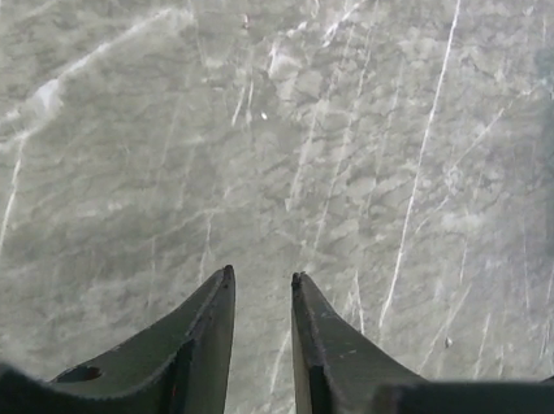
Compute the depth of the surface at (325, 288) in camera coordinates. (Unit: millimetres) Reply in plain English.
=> The image puts the surface at (325, 288) at a depth of 341 mm.
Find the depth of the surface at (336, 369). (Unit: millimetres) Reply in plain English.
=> Measured from the camera, the surface at (336, 369) is 79 mm away.
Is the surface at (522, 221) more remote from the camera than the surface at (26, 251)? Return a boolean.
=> True
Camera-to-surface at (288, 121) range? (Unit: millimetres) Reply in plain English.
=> Seen from the camera, the surface at (288, 121) lies at a depth of 321 mm.
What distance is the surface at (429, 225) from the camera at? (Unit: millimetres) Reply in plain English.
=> Measured from the camera, the surface at (429, 225) is 395 mm away.
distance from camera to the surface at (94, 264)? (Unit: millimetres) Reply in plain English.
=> The surface at (94, 264) lies at roughly 258 mm from the camera.
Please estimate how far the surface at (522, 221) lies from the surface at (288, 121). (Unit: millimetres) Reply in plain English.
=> The estimated distance from the surface at (288, 121) to the surface at (522, 221) is 271 mm.
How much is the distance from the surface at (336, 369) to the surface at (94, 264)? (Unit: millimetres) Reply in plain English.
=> The surface at (336, 369) and the surface at (94, 264) sit about 206 mm from each other.
